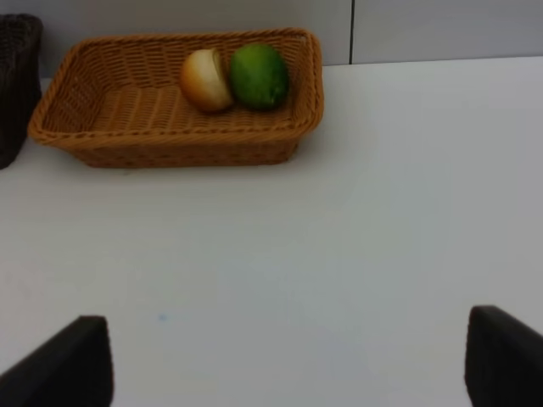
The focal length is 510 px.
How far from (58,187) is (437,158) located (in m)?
0.38

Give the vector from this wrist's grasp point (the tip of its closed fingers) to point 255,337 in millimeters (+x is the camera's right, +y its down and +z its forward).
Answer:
(-15, 67, 263)

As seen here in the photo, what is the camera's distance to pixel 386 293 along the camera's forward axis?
400mm

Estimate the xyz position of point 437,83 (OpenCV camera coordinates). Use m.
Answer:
(0.190, -0.140, 0.586)

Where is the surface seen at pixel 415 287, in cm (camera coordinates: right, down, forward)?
(11.4, 6.4, 40.2)

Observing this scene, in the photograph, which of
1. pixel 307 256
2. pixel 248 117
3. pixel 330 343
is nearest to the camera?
pixel 330 343

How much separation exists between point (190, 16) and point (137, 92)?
107mm

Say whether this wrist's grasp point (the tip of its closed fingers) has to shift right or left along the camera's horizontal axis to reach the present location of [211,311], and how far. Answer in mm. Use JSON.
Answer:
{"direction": "left", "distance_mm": 50}

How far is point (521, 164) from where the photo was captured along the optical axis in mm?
486

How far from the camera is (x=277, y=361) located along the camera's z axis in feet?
1.21

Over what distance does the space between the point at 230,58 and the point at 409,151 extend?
228mm

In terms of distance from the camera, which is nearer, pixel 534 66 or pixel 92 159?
pixel 92 159

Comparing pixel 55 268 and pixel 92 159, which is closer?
pixel 55 268

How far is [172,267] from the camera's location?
0.43 metres

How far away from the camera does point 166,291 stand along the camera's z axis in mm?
418

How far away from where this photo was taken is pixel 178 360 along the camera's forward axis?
375 mm

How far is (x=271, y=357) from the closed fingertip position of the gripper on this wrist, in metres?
0.26

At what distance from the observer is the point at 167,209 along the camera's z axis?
48.2 centimetres

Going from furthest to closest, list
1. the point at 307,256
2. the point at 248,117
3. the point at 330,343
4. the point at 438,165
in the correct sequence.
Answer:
the point at 248,117
the point at 438,165
the point at 307,256
the point at 330,343

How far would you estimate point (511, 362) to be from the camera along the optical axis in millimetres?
99

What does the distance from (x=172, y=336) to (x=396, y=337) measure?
0.547 feet

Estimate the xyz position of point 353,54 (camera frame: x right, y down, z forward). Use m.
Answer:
(0.100, -0.183, 0.620)

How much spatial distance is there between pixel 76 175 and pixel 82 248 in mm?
101

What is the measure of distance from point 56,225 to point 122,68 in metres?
0.21

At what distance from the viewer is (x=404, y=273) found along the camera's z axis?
41.1 cm

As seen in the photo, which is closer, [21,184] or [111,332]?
[111,332]

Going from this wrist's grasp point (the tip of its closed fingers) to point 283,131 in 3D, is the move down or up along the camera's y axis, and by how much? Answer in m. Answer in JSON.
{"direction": "up", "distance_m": 0.097}
